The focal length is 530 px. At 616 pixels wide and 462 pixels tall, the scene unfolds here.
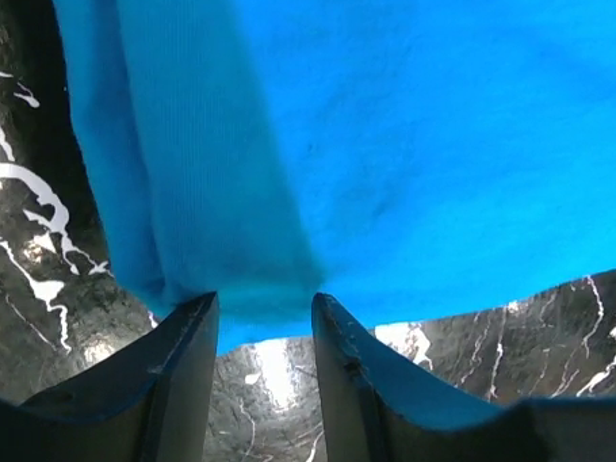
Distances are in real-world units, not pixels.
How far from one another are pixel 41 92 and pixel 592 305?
253 mm

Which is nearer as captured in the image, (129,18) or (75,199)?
(129,18)

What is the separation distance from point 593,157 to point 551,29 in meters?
0.039

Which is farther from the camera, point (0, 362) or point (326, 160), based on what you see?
point (0, 362)

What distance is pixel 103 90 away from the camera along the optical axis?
0.103 m

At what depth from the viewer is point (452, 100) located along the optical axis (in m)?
0.122

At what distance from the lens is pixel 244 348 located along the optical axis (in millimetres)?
181

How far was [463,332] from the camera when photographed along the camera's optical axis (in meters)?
0.229

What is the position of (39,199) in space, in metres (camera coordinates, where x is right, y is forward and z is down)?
(-0.066, 0.125, -0.008)

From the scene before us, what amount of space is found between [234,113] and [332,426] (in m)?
0.070

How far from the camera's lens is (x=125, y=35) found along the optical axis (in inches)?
3.77

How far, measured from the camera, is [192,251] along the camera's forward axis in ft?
0.391

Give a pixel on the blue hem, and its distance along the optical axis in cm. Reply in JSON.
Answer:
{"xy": [241, 279], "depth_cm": 12.9}

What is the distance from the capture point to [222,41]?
101 millimetres

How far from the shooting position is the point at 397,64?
11.5 cm

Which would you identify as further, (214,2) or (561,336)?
(561,336)

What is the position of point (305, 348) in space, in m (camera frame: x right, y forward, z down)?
(-0.001, 0.194, 0.043)

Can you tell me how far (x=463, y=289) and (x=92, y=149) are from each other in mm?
109
